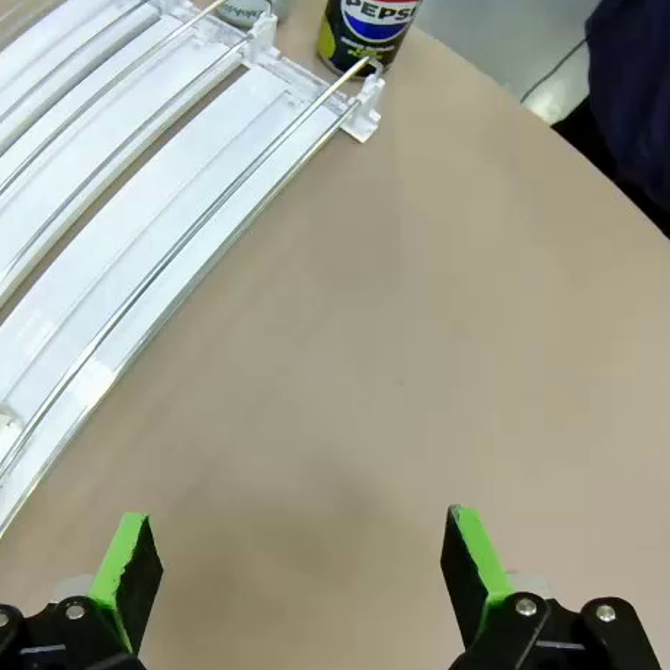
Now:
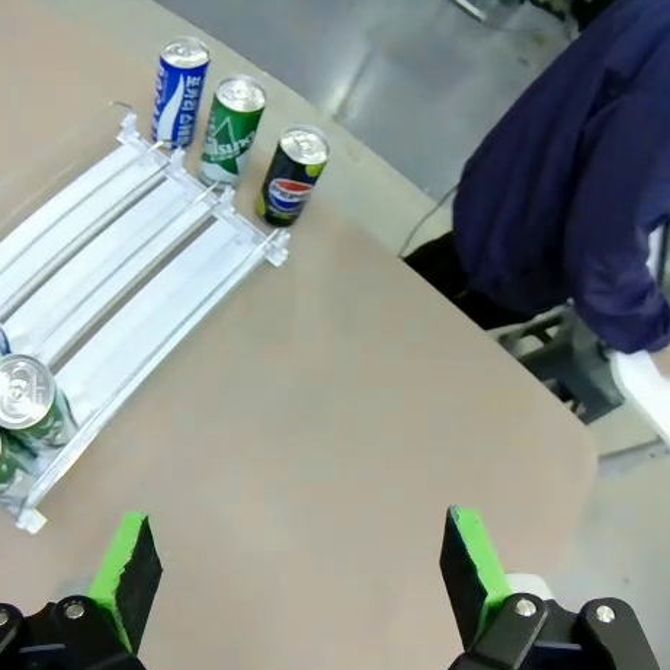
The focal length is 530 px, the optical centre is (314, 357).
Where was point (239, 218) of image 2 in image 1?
[288, 65]
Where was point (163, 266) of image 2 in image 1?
[155, 152]
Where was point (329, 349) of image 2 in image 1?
[465, 285]
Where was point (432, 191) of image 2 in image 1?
[512, 88]
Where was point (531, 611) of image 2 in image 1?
on the gripper
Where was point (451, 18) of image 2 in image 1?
out of view
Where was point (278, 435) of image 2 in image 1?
[383, 454]
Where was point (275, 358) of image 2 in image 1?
[371, 306]
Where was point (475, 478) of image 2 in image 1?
out of view
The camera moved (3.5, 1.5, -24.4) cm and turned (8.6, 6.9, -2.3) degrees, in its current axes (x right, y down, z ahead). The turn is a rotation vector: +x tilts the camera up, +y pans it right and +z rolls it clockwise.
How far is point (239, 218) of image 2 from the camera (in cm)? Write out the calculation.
In image 1: (288, 65)
Lens distortion: too large to triangulate
Depth by eye ~ 54.8 cm
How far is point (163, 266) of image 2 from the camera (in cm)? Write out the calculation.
In image 1: (155, 152)
Lens distortion: too large to triangulate
Depth by eye ~ 51.5 cm
